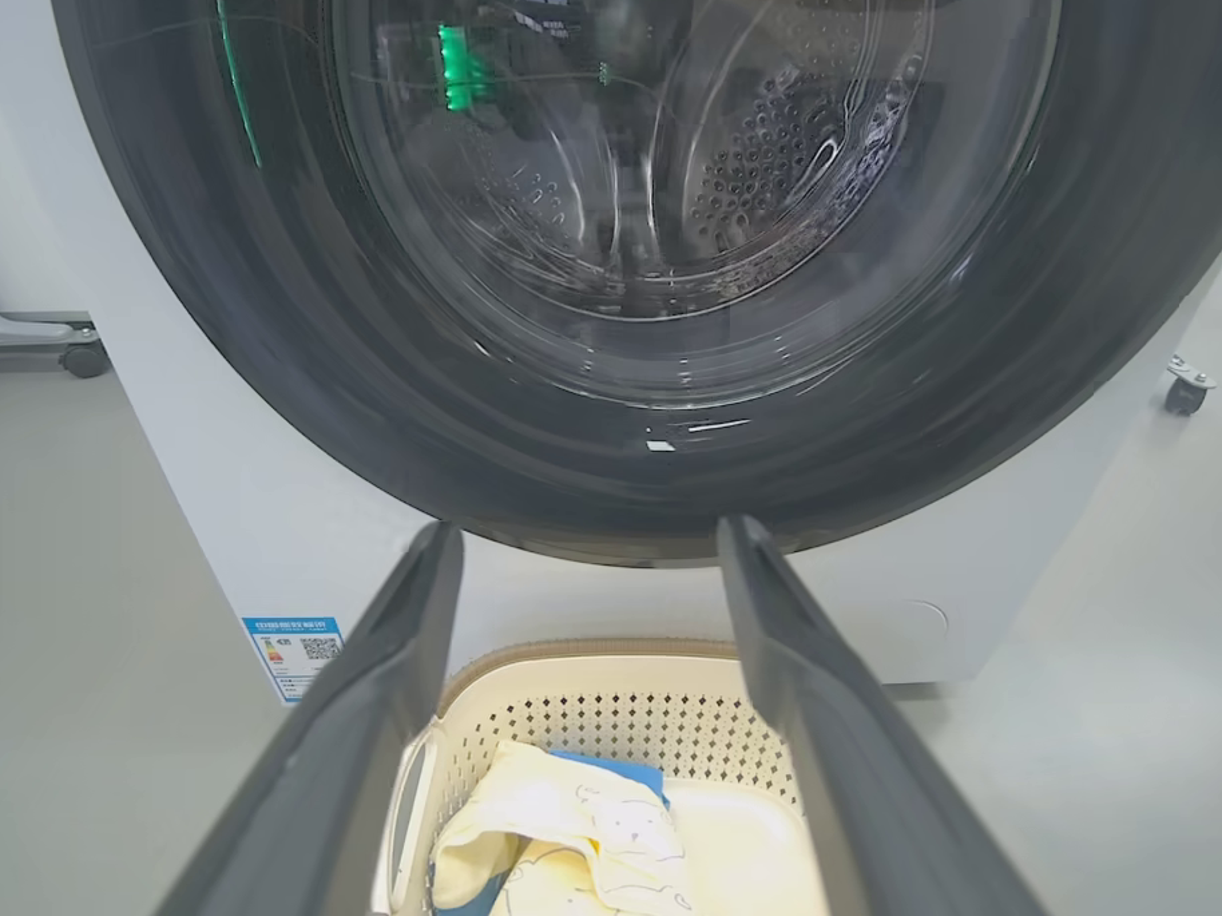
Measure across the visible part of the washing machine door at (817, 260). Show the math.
True size ≈ 47.5 cm
Endpoints: (154, 260), (1214, 260)
Apparent size = 1214 - 154 = 1060 px
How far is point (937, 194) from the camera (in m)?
0.33
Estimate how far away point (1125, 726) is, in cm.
56.8
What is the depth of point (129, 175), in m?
0.26
